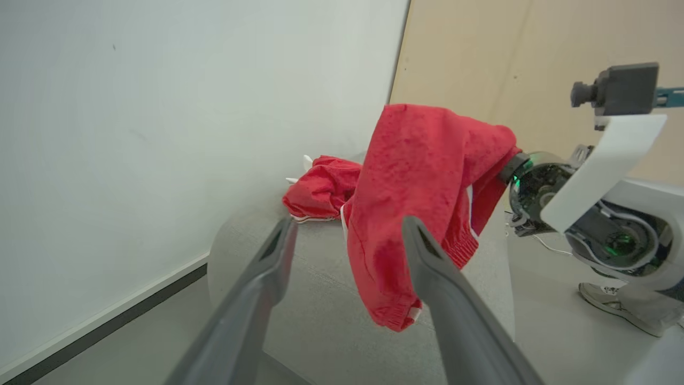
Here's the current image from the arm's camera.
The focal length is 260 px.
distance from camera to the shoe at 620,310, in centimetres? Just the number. 81.8
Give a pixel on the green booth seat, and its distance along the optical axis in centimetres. Green booth seat not visible.
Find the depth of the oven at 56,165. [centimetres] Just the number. Oven not found.
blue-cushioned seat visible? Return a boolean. False
